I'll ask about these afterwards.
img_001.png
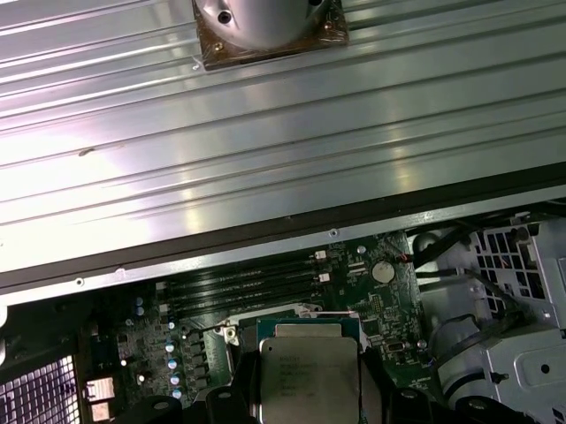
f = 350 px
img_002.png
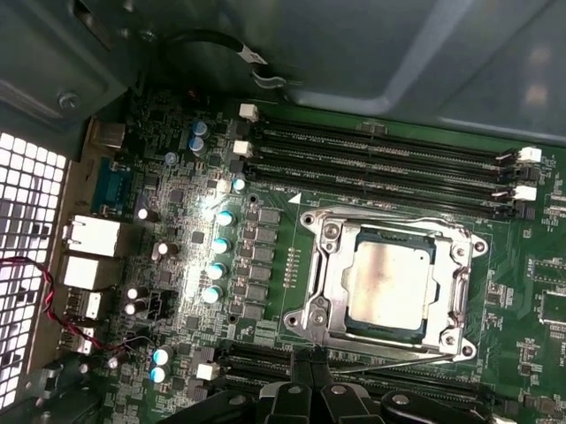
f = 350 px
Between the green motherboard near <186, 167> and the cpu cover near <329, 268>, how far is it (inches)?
Around 3.8 inches.
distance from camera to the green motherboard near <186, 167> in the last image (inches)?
About 7.8 inches from the camera.
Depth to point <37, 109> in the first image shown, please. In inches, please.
Maybe 15.2 inches.
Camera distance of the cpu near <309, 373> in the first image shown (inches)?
About 5.9 inches from the camera.
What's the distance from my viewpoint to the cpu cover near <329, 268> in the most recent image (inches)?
Somewhere near 7.3 inches.
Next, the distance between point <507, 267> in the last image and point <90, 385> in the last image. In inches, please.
Just about 9.3 inches.
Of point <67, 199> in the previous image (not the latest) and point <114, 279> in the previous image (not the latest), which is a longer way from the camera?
I think point <67, 199> in the previous image (not the latest).
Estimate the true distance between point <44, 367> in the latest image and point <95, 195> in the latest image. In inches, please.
roughly 3.4 inches
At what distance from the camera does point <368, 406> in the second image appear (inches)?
4.2 inches or so.
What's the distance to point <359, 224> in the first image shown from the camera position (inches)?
7.2 inches.
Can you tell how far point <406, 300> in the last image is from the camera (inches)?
7.1 inches or so.
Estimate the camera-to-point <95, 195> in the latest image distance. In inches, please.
Looks like 7.2 inches.
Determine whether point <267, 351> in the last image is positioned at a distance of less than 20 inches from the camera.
yes
